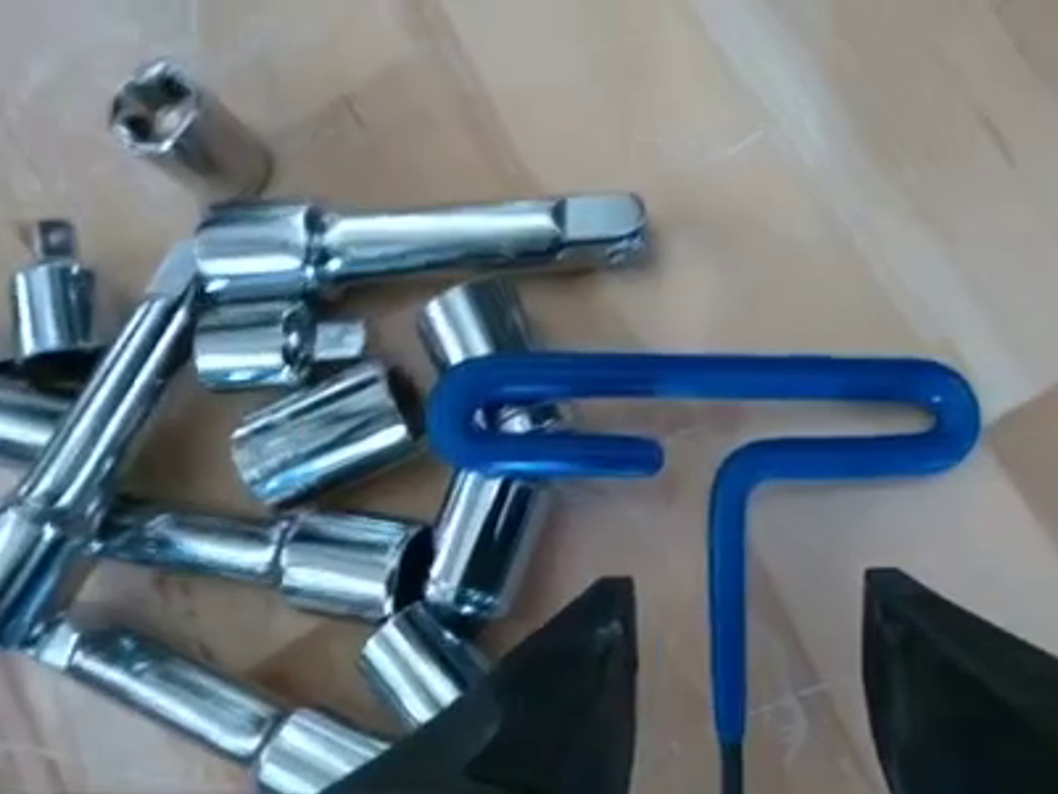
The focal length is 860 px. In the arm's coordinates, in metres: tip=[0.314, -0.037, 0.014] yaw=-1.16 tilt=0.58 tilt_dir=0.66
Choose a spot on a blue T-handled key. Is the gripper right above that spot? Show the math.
Blue T-handled key: pixel (716, 378)
Where the gripper would land: (748, 618)
Offset right in the picture ≈ -0.003 m
Offset up in the picture ≈ 0.033 m
Picture right, in the arm's axes = (cos(yaw), sin(yaw)) = (cos(-1.16), sin(-1.16)) = (0.399, -0.917)
Picture up, in the arm's axes = (-sin(yaw), cos(yaw)) = (0.917, 0.399)
Move = offset right · picture right + offset up · picture up = -0.003 · (0.399, -0.917) + 0.033 · (0.917, 0.399) = (0.029, 0.016) m
Goal = tip + move = (0.314, -0.037) + (0.029, 0.016) = (0.343, -0.021) m
Length of the move = √(0.029² + 0.016²) = 0.033 m
Lined up (within 0.02 m)? 0.033 ≥ 0.02, so no
